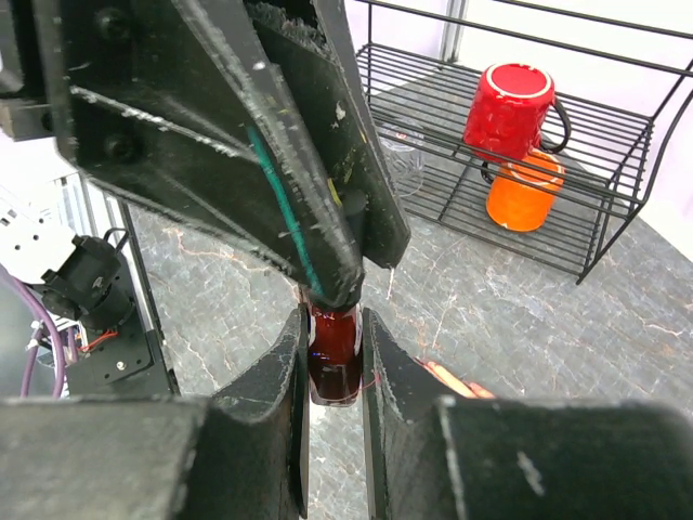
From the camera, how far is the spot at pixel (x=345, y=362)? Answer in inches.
5.0 in.
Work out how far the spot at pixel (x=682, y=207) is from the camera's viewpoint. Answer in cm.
59.9 cm.
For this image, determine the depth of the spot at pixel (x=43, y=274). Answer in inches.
17.0 in.
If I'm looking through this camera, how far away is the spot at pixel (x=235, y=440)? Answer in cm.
4.3 cm.
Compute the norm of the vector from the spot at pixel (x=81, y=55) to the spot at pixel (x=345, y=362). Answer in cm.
10.3 cm.
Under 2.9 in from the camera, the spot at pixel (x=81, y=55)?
No.
